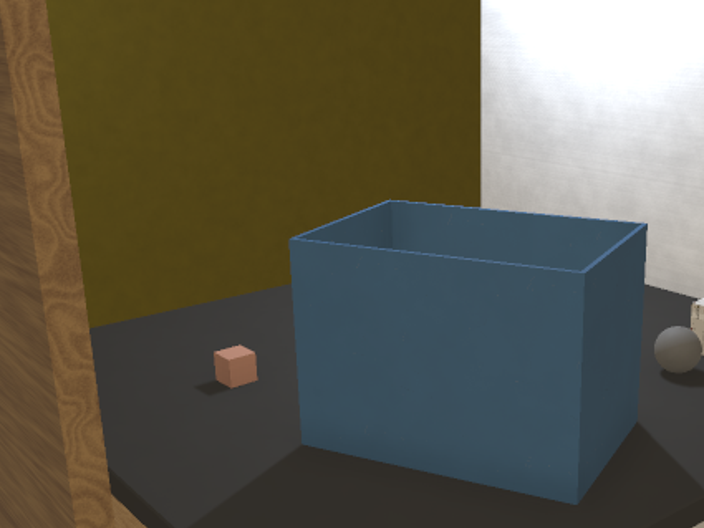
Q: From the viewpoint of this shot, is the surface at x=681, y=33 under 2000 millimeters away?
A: Yes.
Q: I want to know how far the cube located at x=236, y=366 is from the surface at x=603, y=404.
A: 462 millimeters.
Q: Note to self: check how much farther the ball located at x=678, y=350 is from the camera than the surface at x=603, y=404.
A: 219 millimeters.
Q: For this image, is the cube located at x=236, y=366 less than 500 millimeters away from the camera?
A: No.
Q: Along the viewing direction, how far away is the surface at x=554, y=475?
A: 876 millimeters.
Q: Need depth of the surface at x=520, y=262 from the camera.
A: 1056 millimeters.
